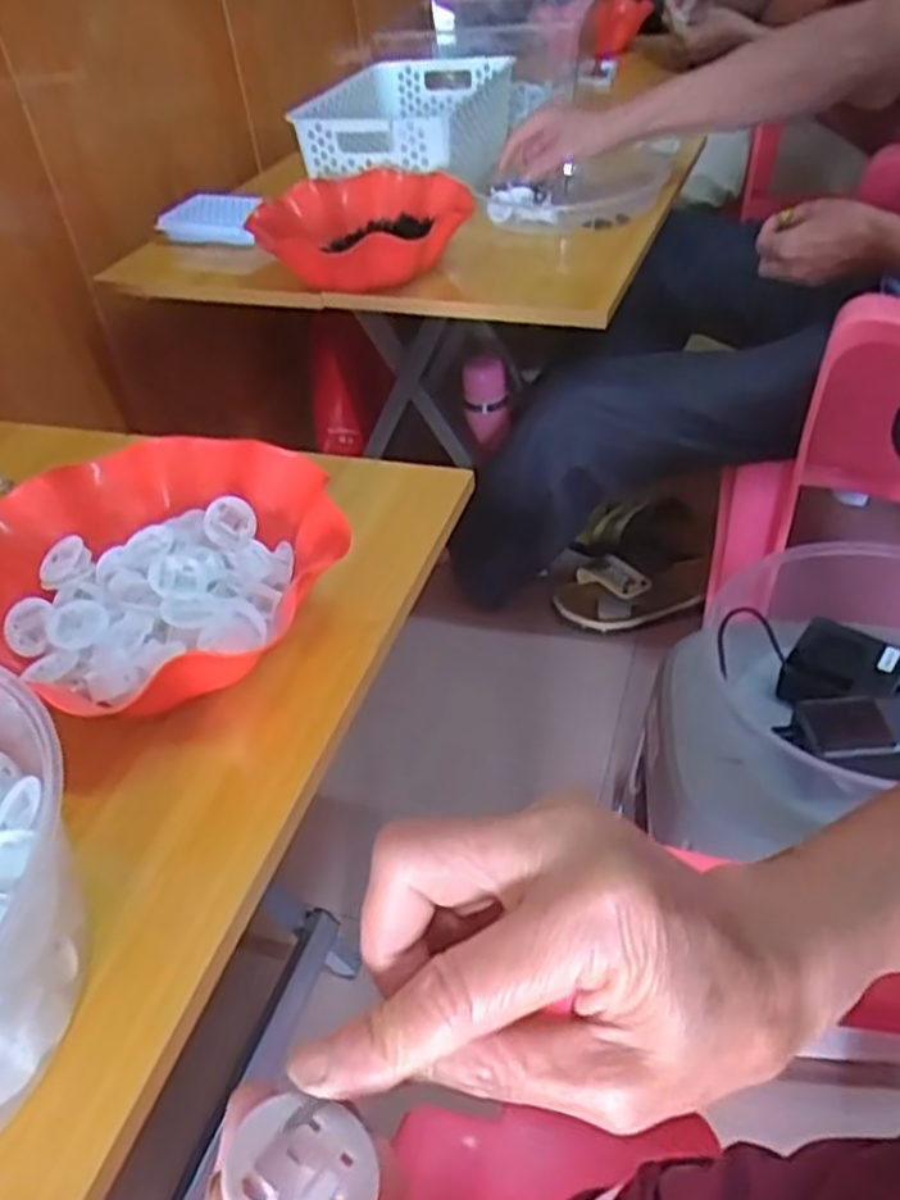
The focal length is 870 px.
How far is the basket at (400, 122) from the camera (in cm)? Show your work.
Edges: (287, 119), (508, 119)
Physical span ≈ 27.1 cm
Span in the image = 508 − 287 = 221 px
Distance from the camera = focal length × physical span ÷ span in the image = 870 × 27.1 ÷ 221 = 106.7 cm
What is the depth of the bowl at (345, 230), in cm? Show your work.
Edges: (247, 230), (472, 194)
Physical span ≈ 23.5 cm
Span in the image = √((472 − 247)² + (230 − 194)²) = 228 px
Distance from the camera = focal length × physical span ÷ span in the image = 870 × 23.5 ÷ 228 = 89.7 cm
